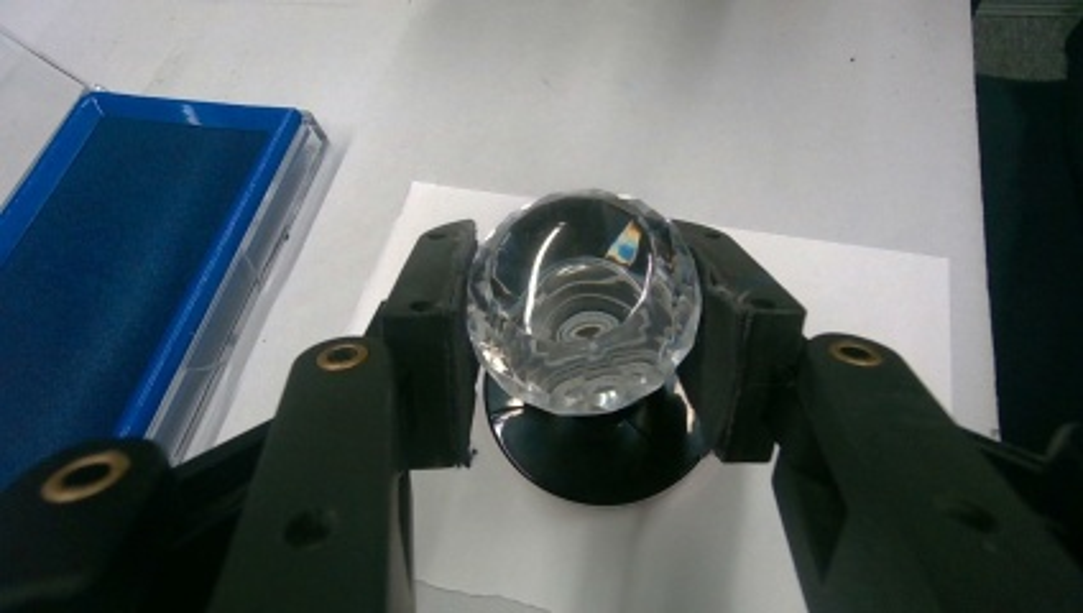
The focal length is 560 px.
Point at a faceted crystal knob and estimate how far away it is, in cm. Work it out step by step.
Location: (627, 287)
Edges: (468, 303), (698, 303)
Size in pixels = 698 − 468 = 230 px
Real size ≈ 3.5 cm
Distance from the camera = focal length × real size / size in pixels = 560 × 3.5 / 230 = 8.5 cm
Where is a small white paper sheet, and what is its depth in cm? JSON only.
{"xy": [519, 550], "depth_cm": 12.5}
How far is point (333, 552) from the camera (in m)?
0.05
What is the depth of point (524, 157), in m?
0.17
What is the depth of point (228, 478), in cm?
6.8
